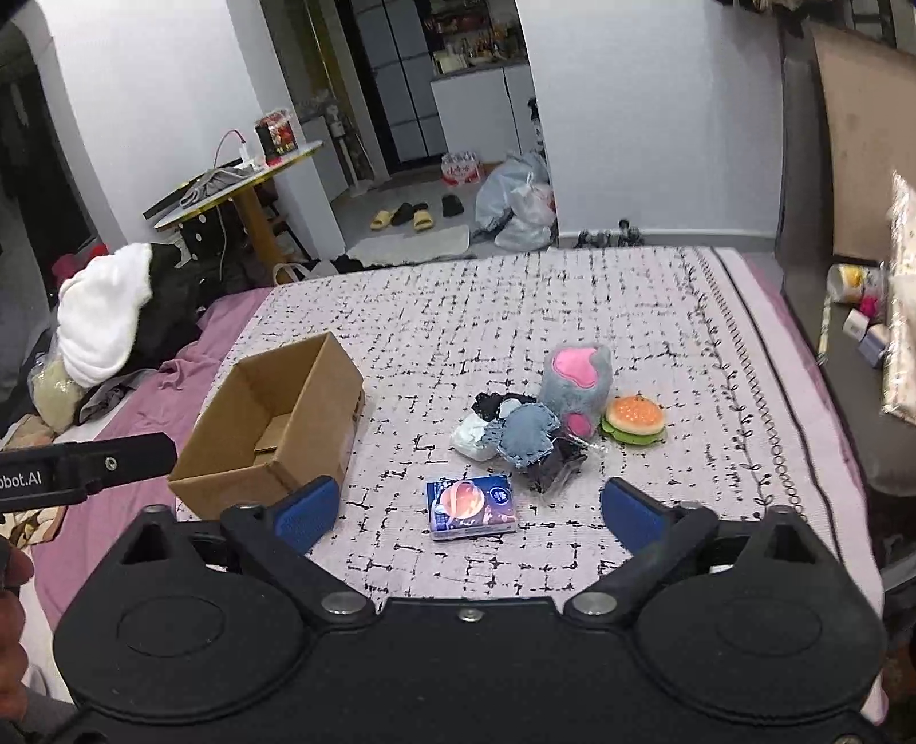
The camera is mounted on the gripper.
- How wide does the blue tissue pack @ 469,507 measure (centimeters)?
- It measures about 6.9 centimeters.
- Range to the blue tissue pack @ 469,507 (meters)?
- Roughly 0.337 meters from the viewpoint.
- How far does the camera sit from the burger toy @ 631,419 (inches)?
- 14.4 inches.
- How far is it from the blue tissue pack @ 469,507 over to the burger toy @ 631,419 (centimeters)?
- I'd say 16.3 centimeters.
